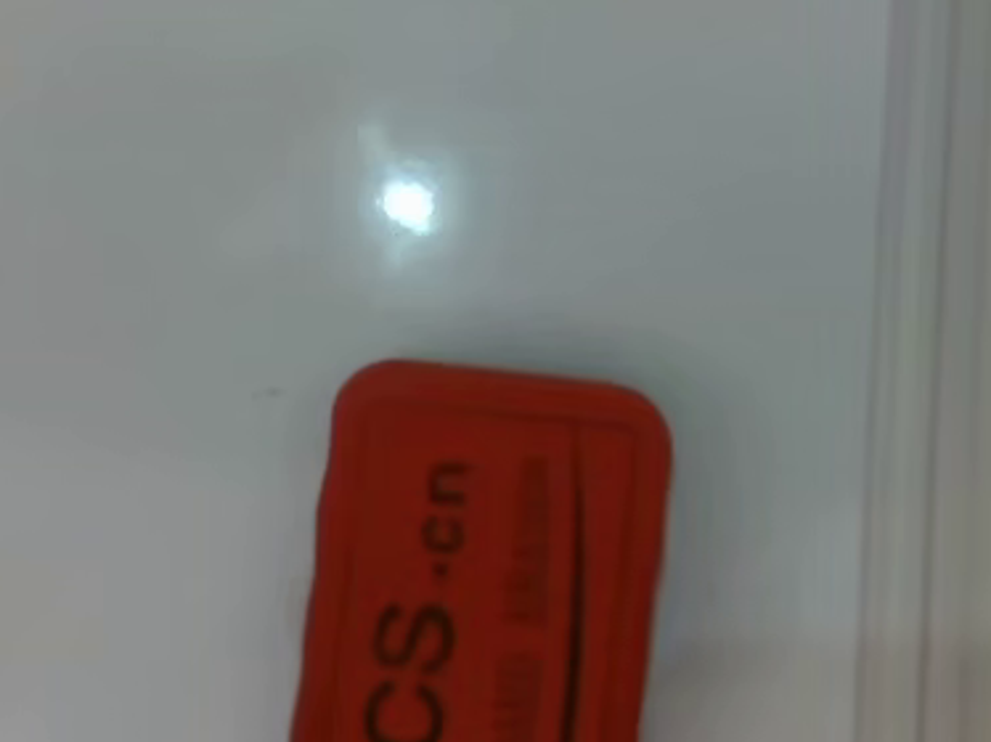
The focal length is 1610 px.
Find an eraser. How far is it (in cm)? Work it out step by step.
Pixel: (486, 663)
Edge pixels: (304, 632), (644, 671)
Apparent size = sqrt((644 - 304)^2 + (671 - 632)^2) = 342 px
True size ≈ 5.5 cm
Distance from the camera = focal length * true size / apparent size = 1610 * 5.5 / 342 = 25.9 cm
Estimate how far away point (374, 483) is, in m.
0.263
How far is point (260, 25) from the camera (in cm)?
28.7
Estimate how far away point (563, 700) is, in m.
0.260
